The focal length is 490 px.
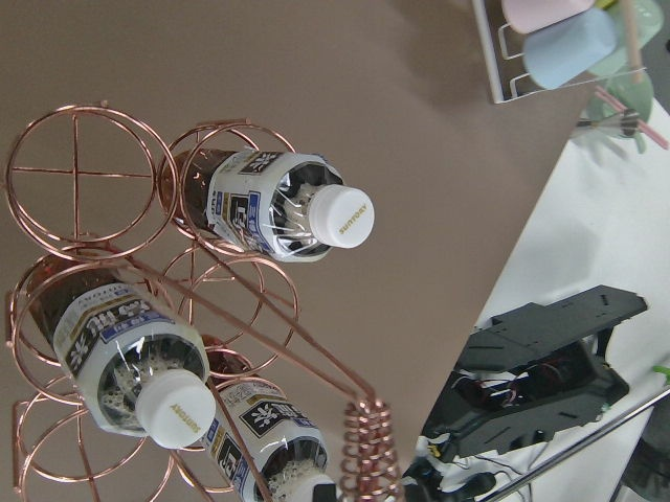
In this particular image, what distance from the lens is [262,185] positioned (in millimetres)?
287

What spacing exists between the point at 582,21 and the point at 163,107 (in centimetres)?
47.4

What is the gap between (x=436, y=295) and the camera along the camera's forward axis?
0.713 meters

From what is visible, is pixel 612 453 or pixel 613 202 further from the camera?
pixel 612 453

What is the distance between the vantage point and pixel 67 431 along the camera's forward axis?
54.1 cm

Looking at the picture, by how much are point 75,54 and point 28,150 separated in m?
0.107

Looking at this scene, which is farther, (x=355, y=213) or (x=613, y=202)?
(x=613, y=202)

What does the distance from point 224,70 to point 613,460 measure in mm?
1161

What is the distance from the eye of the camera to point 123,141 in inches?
20.45

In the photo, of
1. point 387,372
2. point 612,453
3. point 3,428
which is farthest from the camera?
point 612,453

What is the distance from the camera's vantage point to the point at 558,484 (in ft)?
3.417

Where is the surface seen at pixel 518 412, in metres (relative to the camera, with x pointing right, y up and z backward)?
(0.272, -0.236, -0.722)

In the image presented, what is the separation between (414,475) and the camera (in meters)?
0.861

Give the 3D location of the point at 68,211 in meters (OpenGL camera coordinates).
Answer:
(-0.279, 0.044, -0.509)

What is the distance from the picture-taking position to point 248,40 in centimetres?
55.4

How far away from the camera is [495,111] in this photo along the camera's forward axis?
707 millimetres

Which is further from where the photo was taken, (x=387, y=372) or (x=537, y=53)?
(x=387, y=372)

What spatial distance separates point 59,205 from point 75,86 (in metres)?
0.123

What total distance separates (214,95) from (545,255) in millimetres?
678

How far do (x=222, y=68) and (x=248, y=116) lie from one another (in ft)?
0.192

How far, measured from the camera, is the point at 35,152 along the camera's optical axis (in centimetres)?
48.8

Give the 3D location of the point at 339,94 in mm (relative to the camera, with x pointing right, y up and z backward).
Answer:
(5, 199, -608)

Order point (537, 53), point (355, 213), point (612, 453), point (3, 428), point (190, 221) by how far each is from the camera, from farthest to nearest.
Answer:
point (612, 453), point (537, 53), point (3, 428), point (190, 221), point (355, 213)
